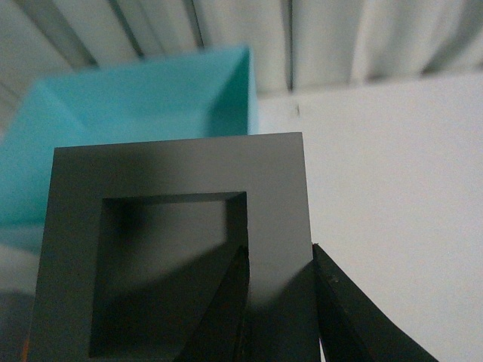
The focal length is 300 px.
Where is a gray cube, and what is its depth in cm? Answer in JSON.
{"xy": [149, 219], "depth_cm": 10.7}
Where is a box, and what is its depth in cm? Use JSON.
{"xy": [195, 96], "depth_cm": 43.3}
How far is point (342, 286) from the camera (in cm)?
7.7
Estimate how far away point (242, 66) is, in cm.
38.9
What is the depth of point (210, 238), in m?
0.10
